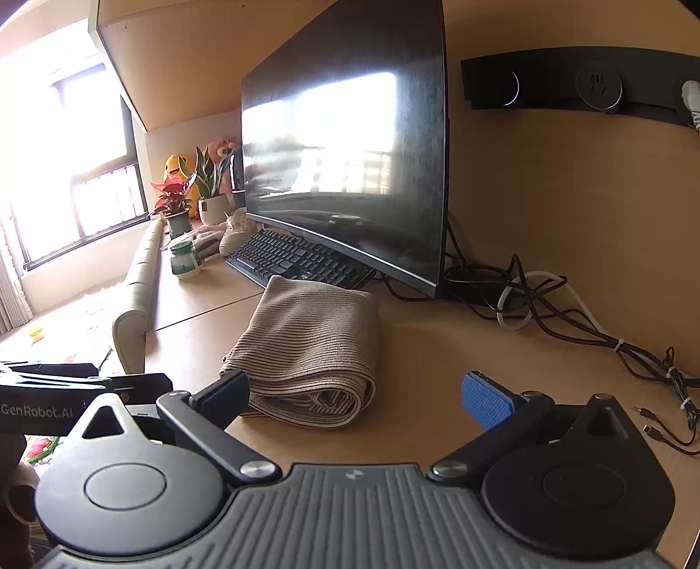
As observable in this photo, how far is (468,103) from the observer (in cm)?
41.7

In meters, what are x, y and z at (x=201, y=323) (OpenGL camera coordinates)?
(-0.264, -0.037, -0.524)

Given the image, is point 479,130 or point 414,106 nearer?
point 414,106

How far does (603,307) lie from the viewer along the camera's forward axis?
0.332 meters

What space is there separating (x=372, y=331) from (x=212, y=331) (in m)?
0.282

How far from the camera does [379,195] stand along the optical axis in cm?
38.0

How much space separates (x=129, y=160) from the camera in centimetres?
171.3

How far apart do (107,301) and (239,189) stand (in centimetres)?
145.3

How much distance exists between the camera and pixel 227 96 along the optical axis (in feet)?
3.681

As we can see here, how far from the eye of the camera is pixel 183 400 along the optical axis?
0.089 meters

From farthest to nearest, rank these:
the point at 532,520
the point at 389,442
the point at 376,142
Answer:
1. the point at 376,142
2. the point at 389,442
3. the point at 532,520

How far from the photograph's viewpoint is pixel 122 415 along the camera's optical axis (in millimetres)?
69

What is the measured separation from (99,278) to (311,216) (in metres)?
2.412

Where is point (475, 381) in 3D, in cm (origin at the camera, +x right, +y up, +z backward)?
(4.7, -3.1, -12.0)

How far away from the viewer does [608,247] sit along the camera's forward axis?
1.017ft

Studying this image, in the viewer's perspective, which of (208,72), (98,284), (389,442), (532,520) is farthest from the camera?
(98,284)

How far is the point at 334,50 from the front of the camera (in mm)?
362

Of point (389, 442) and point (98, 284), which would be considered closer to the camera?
point (389, 442)

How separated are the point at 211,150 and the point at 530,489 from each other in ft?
5.221

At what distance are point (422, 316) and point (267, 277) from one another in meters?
0.294

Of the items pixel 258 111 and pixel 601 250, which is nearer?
pixel 601 250

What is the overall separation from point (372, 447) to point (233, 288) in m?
0.474

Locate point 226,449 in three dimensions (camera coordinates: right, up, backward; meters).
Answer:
(-0.029, -0.033, -0.064)
